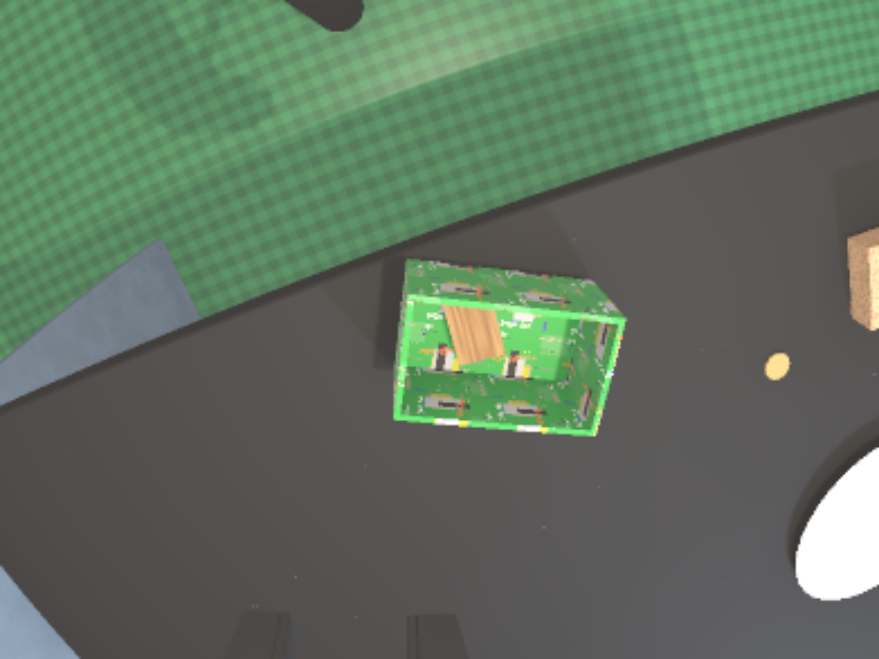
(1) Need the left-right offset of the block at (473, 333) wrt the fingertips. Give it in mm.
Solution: 61 to the right
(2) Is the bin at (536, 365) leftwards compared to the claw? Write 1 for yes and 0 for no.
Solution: 0
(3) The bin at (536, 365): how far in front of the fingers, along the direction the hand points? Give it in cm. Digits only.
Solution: 31.9
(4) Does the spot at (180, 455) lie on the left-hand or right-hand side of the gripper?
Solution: left
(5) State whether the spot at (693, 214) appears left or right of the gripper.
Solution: right
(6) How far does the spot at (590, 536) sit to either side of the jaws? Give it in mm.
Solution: 178 to the right
